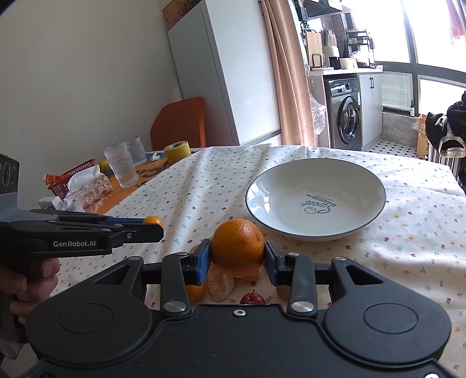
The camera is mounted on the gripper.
Between the orange at x=236, y=244 and the white plate at x=308, y=200, the distance is 240 mm.
A grasp on the orange at x=236, y=244 requires a jaw opening of about 32 mm.
Of the white plate at x=308, y=200 and the orange at x=236, y=244, the shallower in depth is the orange.
